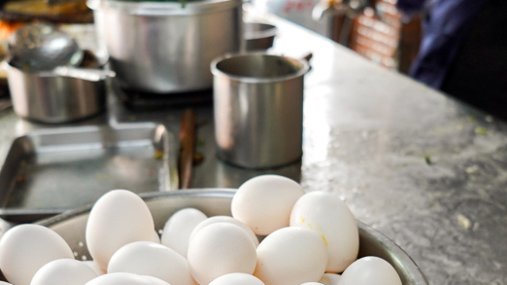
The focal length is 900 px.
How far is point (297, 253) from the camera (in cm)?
61.0
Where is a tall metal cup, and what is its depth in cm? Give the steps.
Location: (258, 109)
Endpoints: (255, 53), (261, 168)
Apparent span = √((261 − 255)² + (168 − 53)²) = 115 px
Physical span ≈ 12.4 cm
Depth = focal length × physical span ÷ apparent span = 900 × 12.4 ÷ 115 = 97.0 cm
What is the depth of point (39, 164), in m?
1.010
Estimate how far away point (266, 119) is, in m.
0.955
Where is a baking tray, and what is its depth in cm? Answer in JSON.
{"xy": [77, 169], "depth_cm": 99.9}
